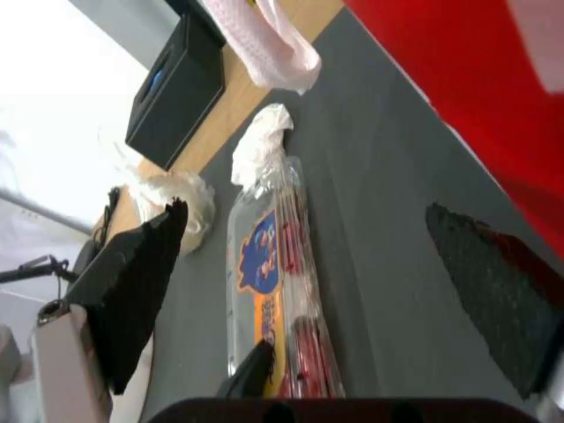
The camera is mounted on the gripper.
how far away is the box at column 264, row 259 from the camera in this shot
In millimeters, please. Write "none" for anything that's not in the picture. About 263 mm
